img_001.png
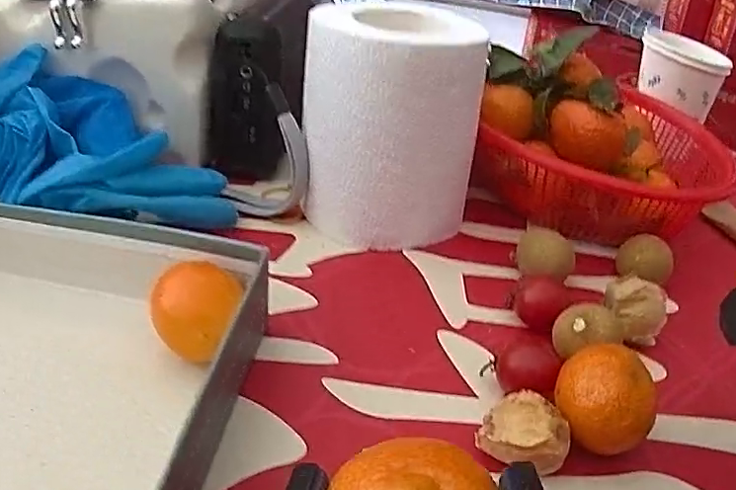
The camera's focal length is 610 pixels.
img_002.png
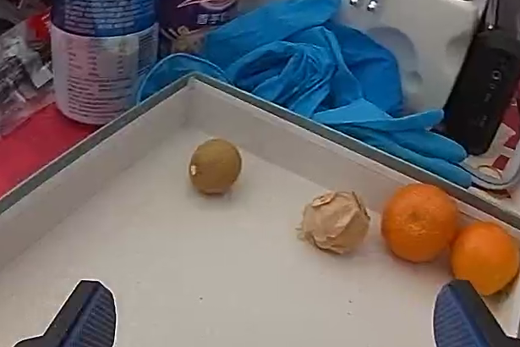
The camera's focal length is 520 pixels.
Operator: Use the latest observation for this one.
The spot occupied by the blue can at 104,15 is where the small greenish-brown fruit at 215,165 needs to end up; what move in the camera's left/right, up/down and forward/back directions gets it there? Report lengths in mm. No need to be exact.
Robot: 57 to the left / 76 up / 7 back
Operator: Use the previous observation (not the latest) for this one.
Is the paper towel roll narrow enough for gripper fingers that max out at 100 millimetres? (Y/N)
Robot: Y.
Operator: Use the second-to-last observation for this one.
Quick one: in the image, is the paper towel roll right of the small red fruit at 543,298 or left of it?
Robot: left
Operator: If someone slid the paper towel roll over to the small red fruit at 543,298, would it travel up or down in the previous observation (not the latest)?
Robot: down
